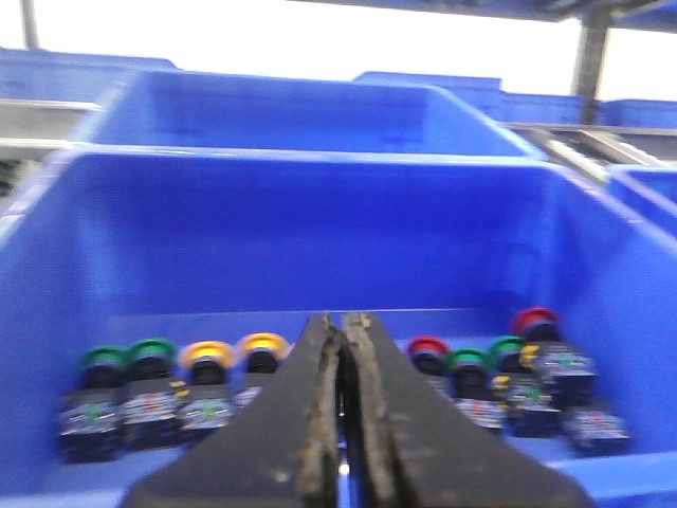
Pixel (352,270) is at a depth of 49.4 cm.
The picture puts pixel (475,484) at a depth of 5.6 cm.
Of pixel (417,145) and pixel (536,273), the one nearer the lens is pixel (536,273).
